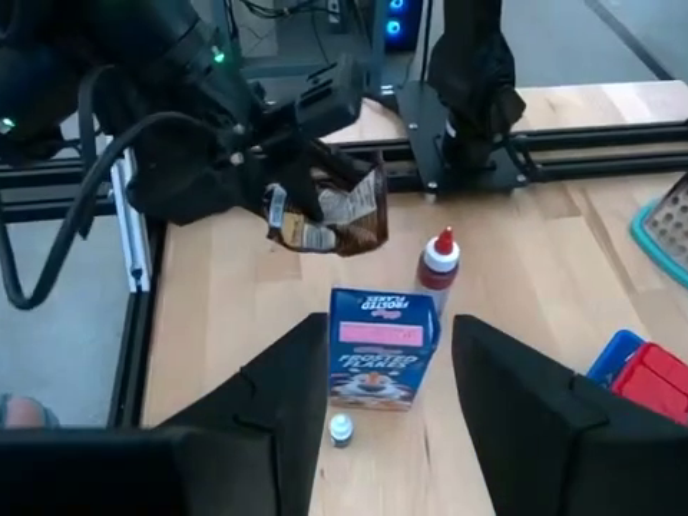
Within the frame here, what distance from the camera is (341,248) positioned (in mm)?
343

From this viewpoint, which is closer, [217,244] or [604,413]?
[604,413]

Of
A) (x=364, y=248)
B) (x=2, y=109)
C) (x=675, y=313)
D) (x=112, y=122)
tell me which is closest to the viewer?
(x=2, y=109)

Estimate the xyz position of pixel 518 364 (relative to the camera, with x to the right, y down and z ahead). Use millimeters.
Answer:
(29, 18, 77)

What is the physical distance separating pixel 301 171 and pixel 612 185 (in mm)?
443

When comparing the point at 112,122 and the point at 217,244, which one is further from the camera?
the point at 217,244

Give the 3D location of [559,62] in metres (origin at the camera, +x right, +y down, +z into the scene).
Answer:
(1.073, -0.973, 2.281)

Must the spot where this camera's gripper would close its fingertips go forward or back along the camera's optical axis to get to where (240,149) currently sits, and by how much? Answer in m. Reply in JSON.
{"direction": "forward", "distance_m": 0.167}

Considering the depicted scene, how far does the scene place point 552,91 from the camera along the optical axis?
678 millimetres

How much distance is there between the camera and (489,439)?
0.277 feet

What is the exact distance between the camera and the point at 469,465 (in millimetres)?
374

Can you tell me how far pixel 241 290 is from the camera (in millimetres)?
471

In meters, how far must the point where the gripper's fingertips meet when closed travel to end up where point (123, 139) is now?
0.191

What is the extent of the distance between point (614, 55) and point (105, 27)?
8.960 feet

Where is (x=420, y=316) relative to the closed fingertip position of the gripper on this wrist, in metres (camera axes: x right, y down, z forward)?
(0.039, 0.021, 0.203)

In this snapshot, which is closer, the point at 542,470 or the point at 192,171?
the point at 542,470

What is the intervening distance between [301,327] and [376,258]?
403mm

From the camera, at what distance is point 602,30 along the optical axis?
2.471 m

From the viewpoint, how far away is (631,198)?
553 mm

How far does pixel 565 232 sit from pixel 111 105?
46.5 centimetres

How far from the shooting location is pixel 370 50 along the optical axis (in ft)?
6.170

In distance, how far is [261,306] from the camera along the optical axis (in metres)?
0.461

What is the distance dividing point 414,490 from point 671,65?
2755 mm

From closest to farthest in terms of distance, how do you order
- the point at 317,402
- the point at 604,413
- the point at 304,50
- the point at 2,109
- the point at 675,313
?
the point at 604,413 < the point at 317,402 < the point at 2,109 < the point at 675,313 < the point at 304,50

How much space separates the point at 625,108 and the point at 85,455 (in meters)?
0.784

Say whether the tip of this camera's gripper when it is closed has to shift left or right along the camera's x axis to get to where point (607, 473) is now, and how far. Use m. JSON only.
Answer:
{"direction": "right", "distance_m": 0.018}

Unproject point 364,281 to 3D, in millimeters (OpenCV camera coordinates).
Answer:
(22, 24, 480)
